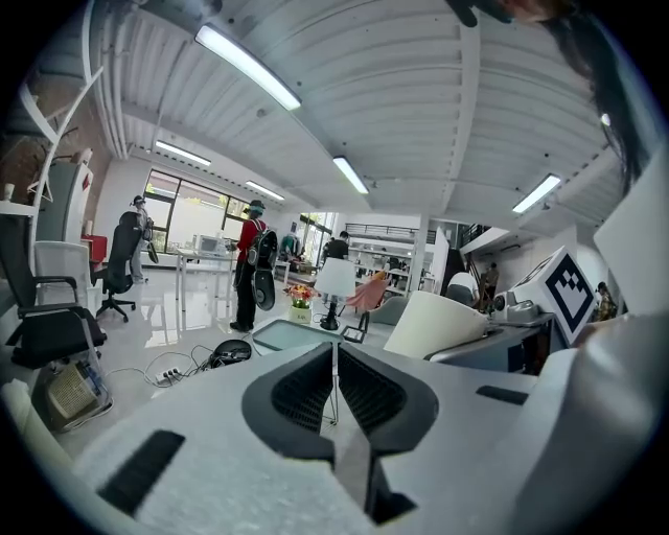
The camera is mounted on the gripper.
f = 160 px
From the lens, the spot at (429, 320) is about 0.4 ft away.
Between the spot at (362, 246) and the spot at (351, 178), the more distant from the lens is the spot at (362, 246).
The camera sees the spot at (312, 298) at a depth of 2.7 ft.
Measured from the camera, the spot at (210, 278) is 9.1 ft away.
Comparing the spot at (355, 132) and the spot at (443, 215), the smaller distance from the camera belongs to the spot at (355, 132).
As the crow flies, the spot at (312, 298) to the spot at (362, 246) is 11.7 ft.
